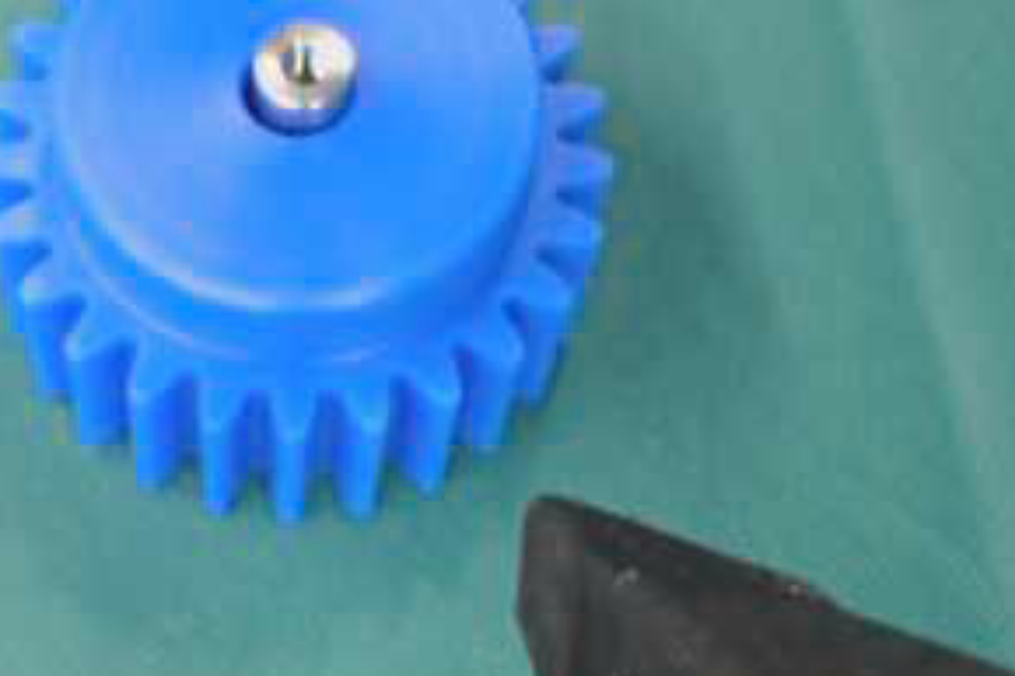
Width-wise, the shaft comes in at 0.012 meters.
